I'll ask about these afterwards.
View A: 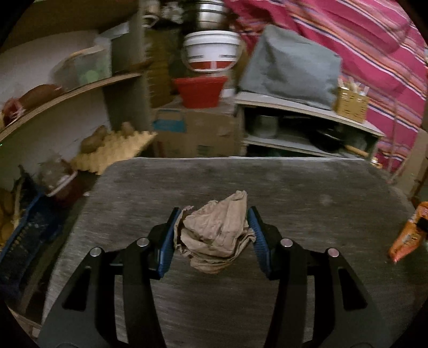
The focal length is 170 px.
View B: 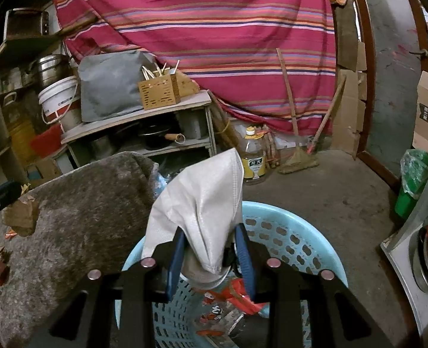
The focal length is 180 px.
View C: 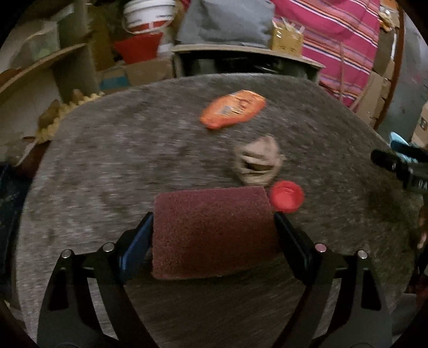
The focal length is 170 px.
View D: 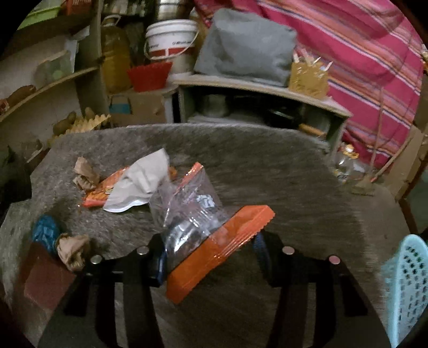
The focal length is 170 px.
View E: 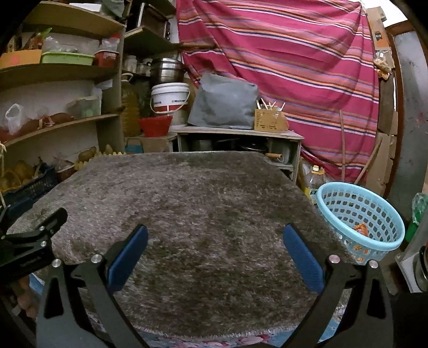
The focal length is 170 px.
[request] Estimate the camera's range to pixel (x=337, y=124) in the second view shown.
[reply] It's 121.6cm away.
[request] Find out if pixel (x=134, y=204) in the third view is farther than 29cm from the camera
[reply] no
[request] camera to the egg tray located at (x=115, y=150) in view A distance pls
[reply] Looks like 54.3cm.
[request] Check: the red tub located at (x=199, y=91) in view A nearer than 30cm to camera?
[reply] no
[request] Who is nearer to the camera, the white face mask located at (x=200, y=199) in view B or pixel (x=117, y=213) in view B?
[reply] Going with the white face mask located at (x=200, y=199) in view B.
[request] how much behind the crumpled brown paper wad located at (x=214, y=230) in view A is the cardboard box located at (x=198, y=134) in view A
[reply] The cardboard box located at (x=198, y=134) in view A sits 54.2cm further back.
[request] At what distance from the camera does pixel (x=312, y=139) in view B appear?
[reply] Estimated at 125.6cm.
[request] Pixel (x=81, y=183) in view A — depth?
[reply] Estimated at 43.1cm.
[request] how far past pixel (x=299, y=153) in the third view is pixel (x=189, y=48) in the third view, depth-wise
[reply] The gap is 38.5cm.
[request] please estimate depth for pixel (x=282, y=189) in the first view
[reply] I'd estimate 27.3cm.
